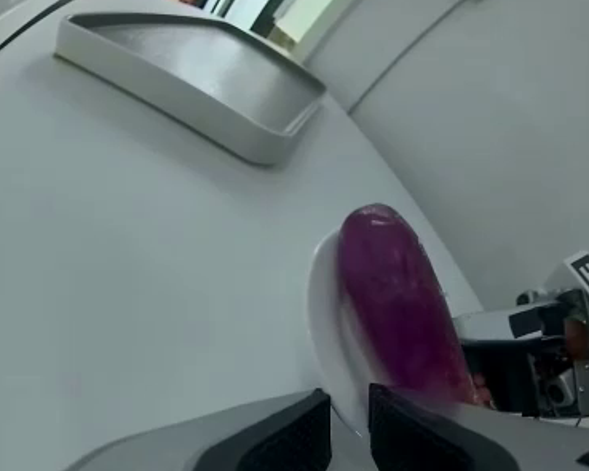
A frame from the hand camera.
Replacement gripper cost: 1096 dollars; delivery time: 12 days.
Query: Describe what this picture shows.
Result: A close view from a gripper shows a purple eggplant on a white dish, with a grey metal tray further back on a white table.
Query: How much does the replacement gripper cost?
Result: 1096 dollars
Query: In terms of depth, which comes first from the camera: the spot at pixel x=329, y=53 or the spot at pixel x=252, y=155?
Result: The spot at pixel x=252, y=155
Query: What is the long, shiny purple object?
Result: It looks like an eggplant.
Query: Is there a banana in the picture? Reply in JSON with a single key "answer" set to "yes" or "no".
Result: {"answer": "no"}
Query: how far between the eggplant at pixel x=399, y=302 and the spot at pixel x=213, y=178
Roughly is fine.
Result: 15 cm
Query: please estimate depth for the spot at pixel x=509, y=211
Roughly is fine.
Result: 43 cm
Query: delta depth the spot at pixel x=426, y=144 vs the eggplant at pixel x=399, y=302? Roughly is fine.
Result: 45 cm
